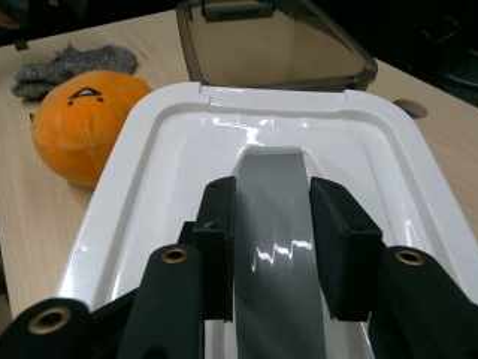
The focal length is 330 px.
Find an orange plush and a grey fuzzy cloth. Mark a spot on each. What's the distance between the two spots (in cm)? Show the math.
Orange plush: at (78, 120), depth ≈ 28.5 cm
Grey fuzzy cloth: at (39, 78), depth ≈ 44.3 cm
Gap across the image ≈ 15.9 cm
Depth gap = 44.3 − 28.5 = 15.8 cm
Straight-line distance = √(gap across the image² + depth gap²) = √(15.9² + 15.8²) = 22.4 cm
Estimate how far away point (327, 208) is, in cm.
8.5
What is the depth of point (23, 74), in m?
0.441
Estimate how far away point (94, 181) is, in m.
0.318
